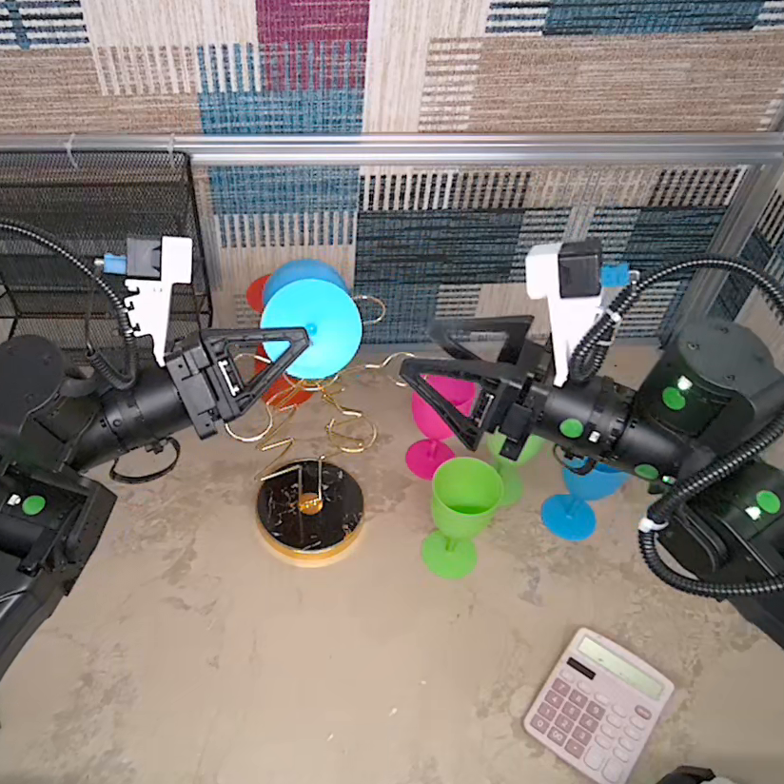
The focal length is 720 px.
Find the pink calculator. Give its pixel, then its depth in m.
(596, 686), 0.845 m
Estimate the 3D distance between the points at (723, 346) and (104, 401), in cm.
40.5
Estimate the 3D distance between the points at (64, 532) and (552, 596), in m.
0.690
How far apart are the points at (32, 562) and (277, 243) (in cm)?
74.9
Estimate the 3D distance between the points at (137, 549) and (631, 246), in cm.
87.5
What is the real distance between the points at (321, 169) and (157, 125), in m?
0.230
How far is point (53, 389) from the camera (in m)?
0.443
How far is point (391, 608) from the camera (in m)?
0.929
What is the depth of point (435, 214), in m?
1.076
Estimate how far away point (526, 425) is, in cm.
49.2
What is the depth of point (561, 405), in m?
0.502
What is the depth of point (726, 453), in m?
0.439
